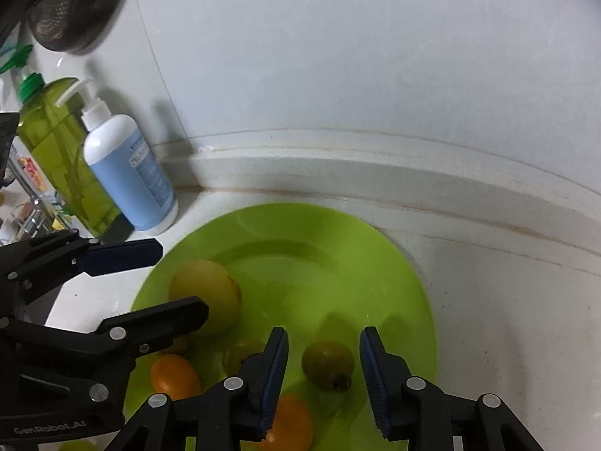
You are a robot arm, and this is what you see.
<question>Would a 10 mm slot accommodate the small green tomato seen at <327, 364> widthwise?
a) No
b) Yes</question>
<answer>a</answer>
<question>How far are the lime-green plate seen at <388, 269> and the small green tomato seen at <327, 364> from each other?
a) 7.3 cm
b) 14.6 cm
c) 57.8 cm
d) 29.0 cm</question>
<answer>a</answer>
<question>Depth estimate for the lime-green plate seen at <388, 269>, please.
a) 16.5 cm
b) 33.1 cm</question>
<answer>a</answer>
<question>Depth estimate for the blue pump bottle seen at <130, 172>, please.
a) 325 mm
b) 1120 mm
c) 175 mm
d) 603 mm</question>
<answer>c</answer>
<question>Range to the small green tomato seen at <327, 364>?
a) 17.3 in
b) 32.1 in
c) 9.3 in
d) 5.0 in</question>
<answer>d</answer>
